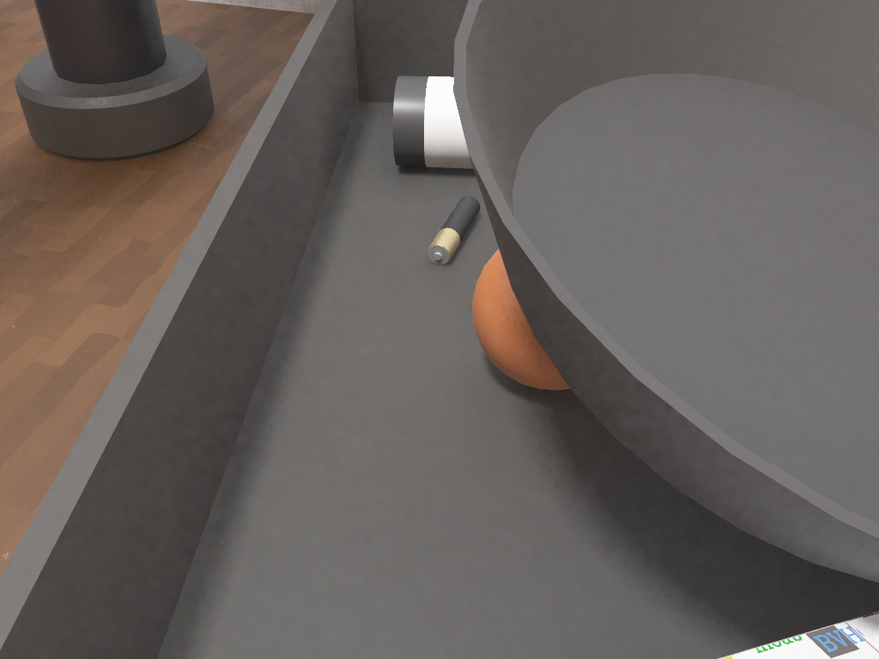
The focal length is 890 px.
Operator: Give me the range from the camera to pixel <500, 567>. (Unit: mm)
Robot: Pixel <500, 567> is at a depth of 260mm.
Operator: Using depth, how far is the battery at <453, 230> from pixel <853, 643>, in mm?
Robot: The Euclidean distance from the battery at <453, 230> to pixel <853, 643> measures 244mm.
Operator: Let me know the depth of the battery at <453, 230>. (Unit: mm)
Robot: Looking through the camera, the battery at <453, 230> is about 386mm away.
Operator: what depth is pixel <259, 569> at
(Unit: mm)
Robot: Seen from the camera, pixel <259, 569> lies at a depth of 259mm.
Operator: Measure pixel <500, 567> to pixel <645, 298>, straight line. (Unit: mm)
Robot: Between pixel <500, 567> and pixel <645, 298>, the distance is 90mm.
Operator: Which one's nearer, pixel <843, 528> or pixel <516, 604>?
Robot: Between pixel <843, 528> and pixel <516, 604>, the one closer to the camera is pixel <843, 528>.
